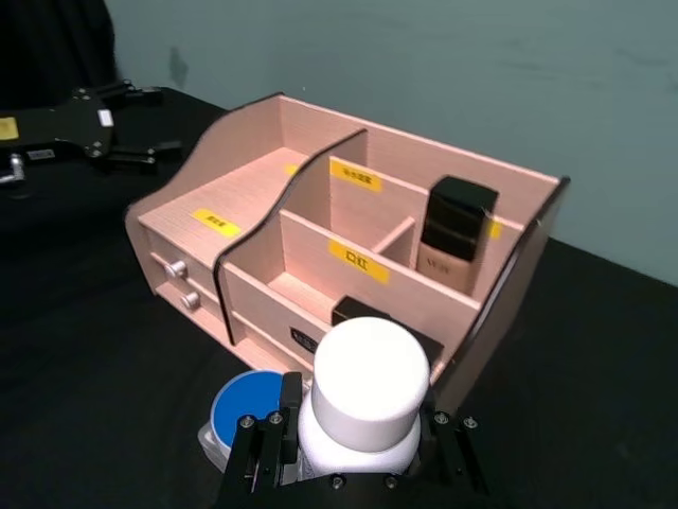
### Can I get the width of the white cap at (x=371, y=366) (centimetres)? Answer in JSON.
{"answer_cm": 3.2}

### How far away from the viewer does the blue lid sit (centimetres)? Answer in JSON.
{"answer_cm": 25.0}

